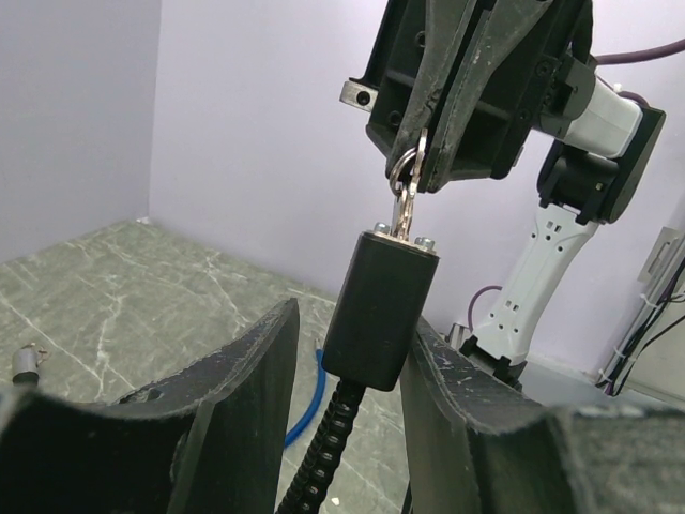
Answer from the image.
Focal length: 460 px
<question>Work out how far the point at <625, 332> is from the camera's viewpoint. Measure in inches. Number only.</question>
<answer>30.8</answer>
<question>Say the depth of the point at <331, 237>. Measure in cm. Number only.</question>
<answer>93.0</answer>
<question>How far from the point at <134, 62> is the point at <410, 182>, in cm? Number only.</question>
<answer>91.9</answer>
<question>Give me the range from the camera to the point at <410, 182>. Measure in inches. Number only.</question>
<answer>4.5</answer>
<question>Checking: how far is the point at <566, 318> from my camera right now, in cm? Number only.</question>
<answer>83.9</answer>
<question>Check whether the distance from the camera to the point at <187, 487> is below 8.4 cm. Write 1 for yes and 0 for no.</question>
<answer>1</answer>
